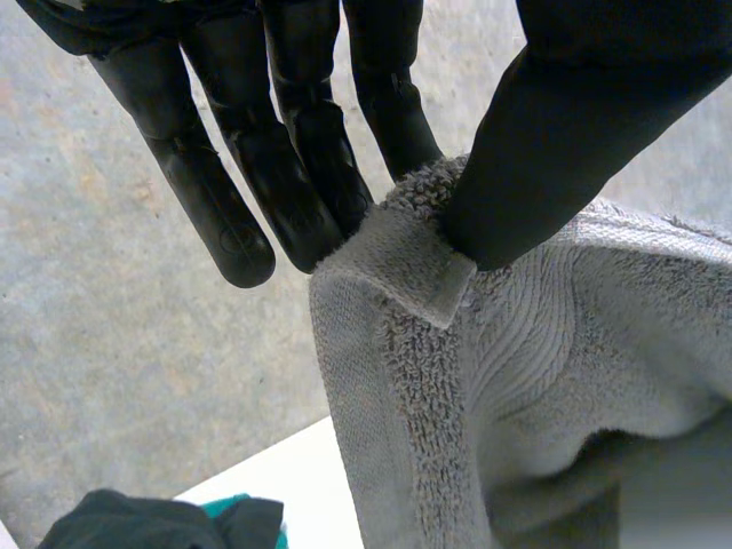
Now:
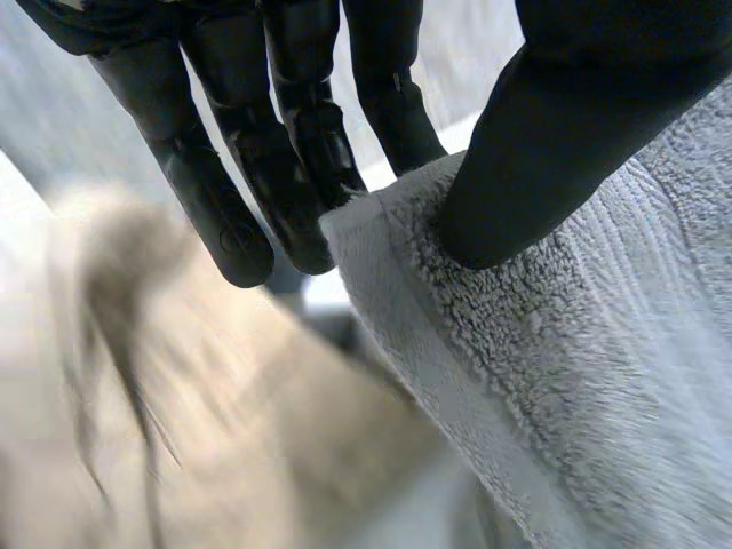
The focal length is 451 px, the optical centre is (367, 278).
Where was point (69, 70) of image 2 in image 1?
[33, 323]
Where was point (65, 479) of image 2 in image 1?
out of view
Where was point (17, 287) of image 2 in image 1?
out of view
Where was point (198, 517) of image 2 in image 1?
out of view
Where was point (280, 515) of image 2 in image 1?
out of view
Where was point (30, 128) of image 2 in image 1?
out of view
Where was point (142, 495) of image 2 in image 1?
out of view
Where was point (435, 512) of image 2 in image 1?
out of view
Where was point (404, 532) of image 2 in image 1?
out of view
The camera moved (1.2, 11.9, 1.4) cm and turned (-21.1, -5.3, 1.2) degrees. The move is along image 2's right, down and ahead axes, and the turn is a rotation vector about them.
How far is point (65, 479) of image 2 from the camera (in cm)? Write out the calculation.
Match in image 1: out of view, so can't triangulate
Depth: about 21.8 cm
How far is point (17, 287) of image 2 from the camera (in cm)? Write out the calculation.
Match in image 1: out of view, so can't triangulate
Depth: about 21.5 cm
